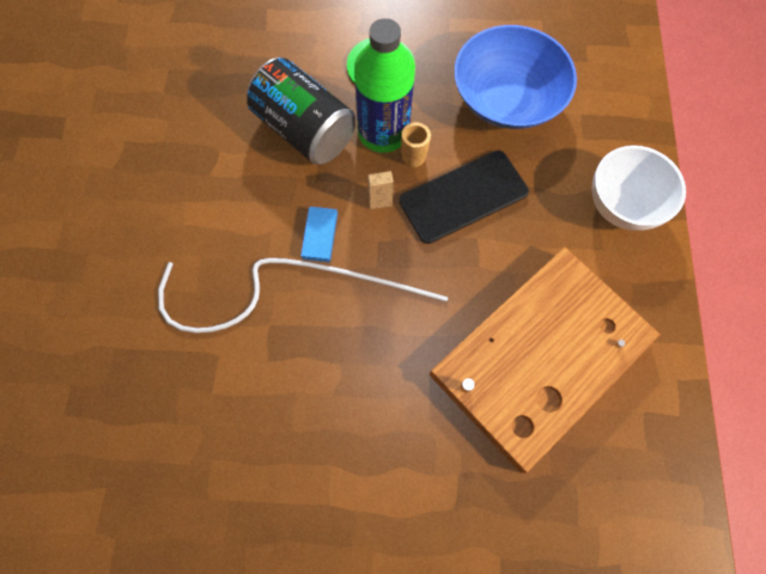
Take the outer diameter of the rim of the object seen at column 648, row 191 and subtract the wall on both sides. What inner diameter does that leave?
4 inches
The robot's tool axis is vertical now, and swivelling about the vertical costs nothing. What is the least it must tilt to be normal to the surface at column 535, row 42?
65 degrees
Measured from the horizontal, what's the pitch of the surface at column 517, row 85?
0 degrees
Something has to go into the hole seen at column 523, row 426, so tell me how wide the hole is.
1 inch
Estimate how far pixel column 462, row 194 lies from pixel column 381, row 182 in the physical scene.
4 inches
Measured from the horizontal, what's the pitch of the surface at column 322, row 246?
0 degrees
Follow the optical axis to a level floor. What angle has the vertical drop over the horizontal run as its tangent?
71 degrees
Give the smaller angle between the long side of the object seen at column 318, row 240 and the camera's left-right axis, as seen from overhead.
84 degrees
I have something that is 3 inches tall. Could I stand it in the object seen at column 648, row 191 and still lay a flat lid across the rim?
No
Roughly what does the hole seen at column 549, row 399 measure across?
1 inch
